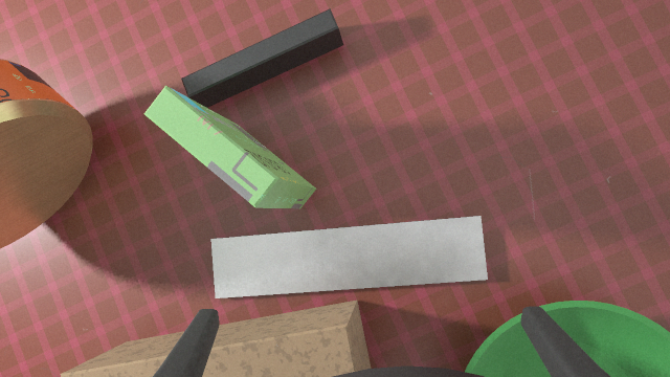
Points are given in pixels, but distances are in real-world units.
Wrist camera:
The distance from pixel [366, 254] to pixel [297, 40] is 3.8 in.
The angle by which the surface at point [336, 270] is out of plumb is 90°.
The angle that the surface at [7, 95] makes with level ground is 62°.
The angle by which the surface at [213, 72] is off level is 0°.
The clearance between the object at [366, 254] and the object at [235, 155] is 0.4 in.
